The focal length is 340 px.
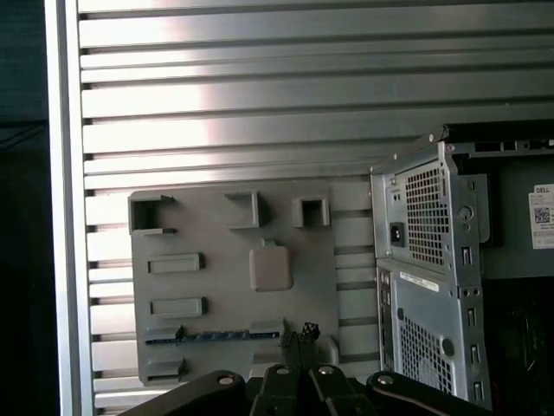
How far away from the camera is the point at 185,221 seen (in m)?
0.370

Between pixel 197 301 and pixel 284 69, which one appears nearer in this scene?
pixel 197 301

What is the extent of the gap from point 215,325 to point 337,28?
14.04 inches

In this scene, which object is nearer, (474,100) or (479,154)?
(479,154)

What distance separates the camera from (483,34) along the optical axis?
15.35 inches

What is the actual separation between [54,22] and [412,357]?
501mm

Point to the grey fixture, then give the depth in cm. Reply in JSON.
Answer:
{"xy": [216, 225], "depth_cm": 37.0}

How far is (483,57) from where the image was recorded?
1.277ft

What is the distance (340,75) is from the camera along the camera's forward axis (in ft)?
1.263

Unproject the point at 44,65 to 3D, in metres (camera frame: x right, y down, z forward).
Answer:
(-0.835, -0.532, 1.225)

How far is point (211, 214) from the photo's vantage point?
1.216ft

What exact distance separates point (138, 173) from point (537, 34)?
1.581 feet

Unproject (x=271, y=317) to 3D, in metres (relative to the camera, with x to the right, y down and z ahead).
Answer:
(-0.005, 0.112, 0.368)

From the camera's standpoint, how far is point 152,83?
0.382 meters

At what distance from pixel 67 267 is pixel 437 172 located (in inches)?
14.97

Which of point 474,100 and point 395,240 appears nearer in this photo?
point 395,240

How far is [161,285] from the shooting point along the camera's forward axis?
36.7 centimetres

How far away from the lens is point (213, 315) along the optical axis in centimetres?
36.7
